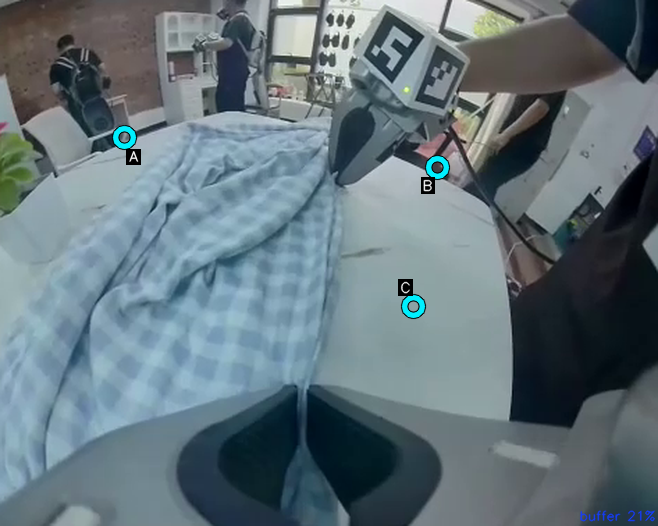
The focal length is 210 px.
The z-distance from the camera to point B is 1545 mm.
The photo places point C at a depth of 156 mm.
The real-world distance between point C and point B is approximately 1785 mm.
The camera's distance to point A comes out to 954 mm.
